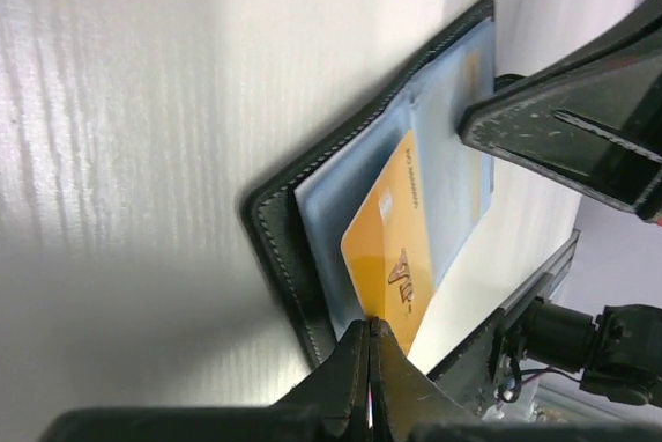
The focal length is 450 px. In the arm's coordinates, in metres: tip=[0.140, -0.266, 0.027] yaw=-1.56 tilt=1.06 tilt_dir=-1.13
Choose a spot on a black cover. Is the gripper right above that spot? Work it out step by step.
Black cover: pixel (270, 213)
Going straight down, the gripper lands at: (325, 314)
Gap right in the image ≈ -0.025 m
Gap up in the image ≈ 0.047 m
Image right, in the arm's axes = (cos(yaw), sin(yaw)) = (cos(-1.56), sin(-1.56)) = (0.011, -1.000)
Image up, in the arm's axes = (-sin(yaw), cos(yaw)) = (1.000, 0.011)
Move = gap right × image right + gap up × image up = -0.025 × (0.011, -1.000) + 0.047 × (1.000, 0.011) = (0.047, 0.026) m
Target = tip + move = (0.140, -0.266) + (0.047, 0.026) = (0.187, -0.240) m
Length of the move = √(0.047² + 0.026²) = 0.054 m
Lined up (within 0.02 m)? 0.054 ≥ 0.02, so no
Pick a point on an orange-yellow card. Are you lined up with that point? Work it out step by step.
Orange-yellow card: pixel (386, 249)
Going straight down, the gripper lands at: (325, 314)
Gap right in the image ≈ 0.012 m
Gap up in the image ≈ 0.024 m
Image right, in the arm's axes = (cos(yaw), sin(yaw)) = (cos(-1.56), sin(-1.56)) = (0.011, -1.000)
Image up, in the arm's axes = (-sin(yaw), cos(yaw)) = (1.000, 0.011)
Move = gap right × image right + gap up × image up = 0.012 × (0.011, -1.000) + 0.024 × (1.000, 0.011) = (0.024, -0.012) m
Target = tip + move = (0.140, -0.266) + (0.024, -0.012) = (0.164, -0.278) m
Length of the move = √(0.024² + (-0.012)²) = 0.027 m
Lined up (within 0.02 m)? 0.027 ≥ 0.02, so no
